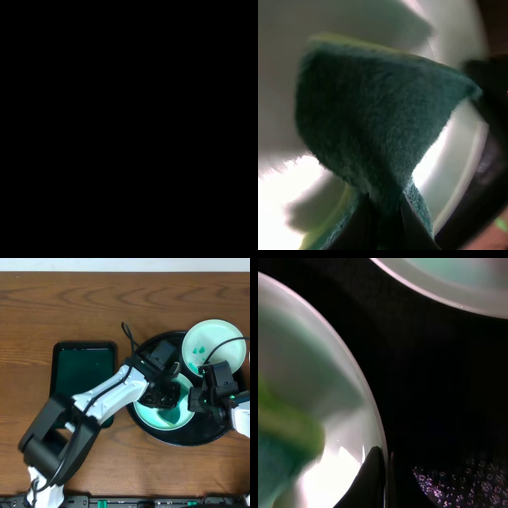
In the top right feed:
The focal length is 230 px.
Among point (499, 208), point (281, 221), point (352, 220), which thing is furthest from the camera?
point (499, 208)

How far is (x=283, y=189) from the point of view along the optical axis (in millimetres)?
108

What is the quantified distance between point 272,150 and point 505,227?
25.6 cm

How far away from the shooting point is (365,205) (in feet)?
0.26

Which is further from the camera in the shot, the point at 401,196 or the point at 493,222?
the point at 493,222

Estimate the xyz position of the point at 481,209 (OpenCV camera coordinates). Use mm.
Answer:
(91, 78, 207)

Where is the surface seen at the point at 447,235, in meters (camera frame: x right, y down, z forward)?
(0.057, 0.097, 0.195)

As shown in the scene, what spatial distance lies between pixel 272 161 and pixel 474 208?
0.18 meters

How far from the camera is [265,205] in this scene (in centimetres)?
10.7

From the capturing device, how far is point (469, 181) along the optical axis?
0.594ft

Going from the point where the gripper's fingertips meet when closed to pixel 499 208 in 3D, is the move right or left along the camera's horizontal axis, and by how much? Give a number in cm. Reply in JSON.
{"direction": "right", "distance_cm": 11.5}

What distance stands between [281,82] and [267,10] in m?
0.03

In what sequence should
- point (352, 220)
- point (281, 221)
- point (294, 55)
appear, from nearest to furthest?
point (352, 220) < point (294, 55) < point (281, 221)

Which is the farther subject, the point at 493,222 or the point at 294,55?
the point at 493,222

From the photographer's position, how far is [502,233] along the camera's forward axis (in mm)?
249

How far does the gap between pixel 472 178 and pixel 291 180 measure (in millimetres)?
139

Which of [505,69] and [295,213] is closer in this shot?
[505,69]

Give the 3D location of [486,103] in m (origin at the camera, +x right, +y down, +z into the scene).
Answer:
(0.050, -0.011, 0.108)

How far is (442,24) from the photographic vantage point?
11.5 cm

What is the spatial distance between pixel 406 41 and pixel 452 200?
115 millimetres

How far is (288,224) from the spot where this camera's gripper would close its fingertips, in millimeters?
57

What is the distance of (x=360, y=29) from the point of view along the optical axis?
0.318 ft

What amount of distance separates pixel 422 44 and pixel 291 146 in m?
0.08

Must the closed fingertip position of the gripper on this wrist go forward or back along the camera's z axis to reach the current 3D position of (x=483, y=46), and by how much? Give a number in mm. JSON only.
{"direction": "forward", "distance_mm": 36}

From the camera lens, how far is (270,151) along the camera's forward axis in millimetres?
99

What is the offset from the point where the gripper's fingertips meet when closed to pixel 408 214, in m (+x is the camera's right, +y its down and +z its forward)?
(0.009, -0.005, -0.023)

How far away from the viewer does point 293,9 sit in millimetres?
84
